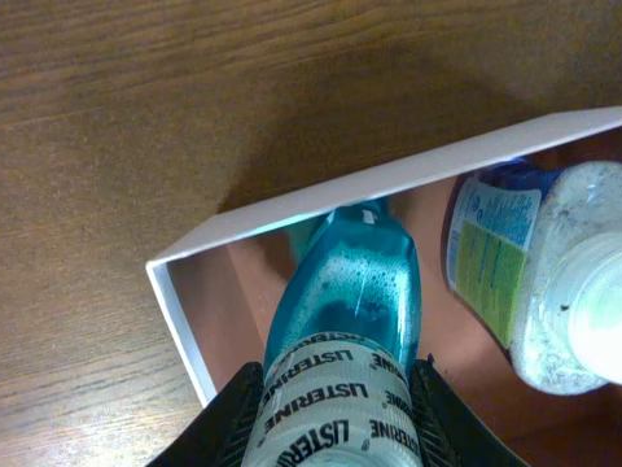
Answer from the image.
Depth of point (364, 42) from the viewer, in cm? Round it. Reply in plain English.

Looking through the camera, point (364, 42) is about 21 cm away.

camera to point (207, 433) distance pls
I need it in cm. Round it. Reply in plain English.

Measured from the camera, point (207, 433) is 6 cm away.

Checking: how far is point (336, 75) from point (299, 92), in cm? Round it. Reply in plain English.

The actual distance between point (336, 75) and point (299, 92) is close to 2 cm.

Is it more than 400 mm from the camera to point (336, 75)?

no

